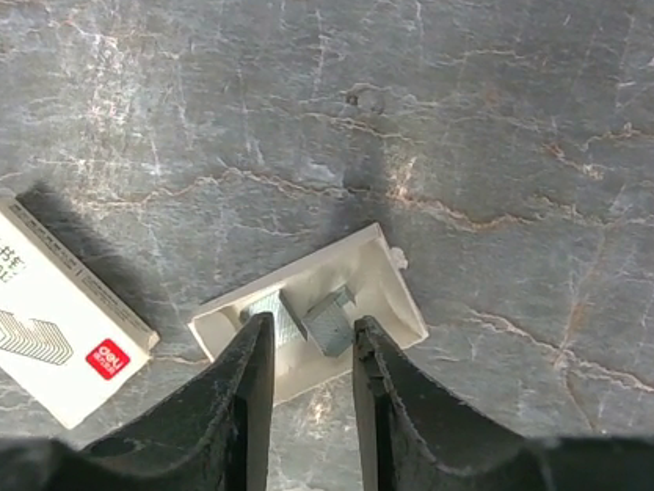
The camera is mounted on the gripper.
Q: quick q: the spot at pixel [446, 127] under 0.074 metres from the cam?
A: no
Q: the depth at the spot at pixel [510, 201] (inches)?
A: 6.3 inches
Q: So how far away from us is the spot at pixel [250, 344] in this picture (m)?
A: 0.123 metres
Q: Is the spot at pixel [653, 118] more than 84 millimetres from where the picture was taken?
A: yes
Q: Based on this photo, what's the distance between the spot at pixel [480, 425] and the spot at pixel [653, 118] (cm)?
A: 11.1 centimetres
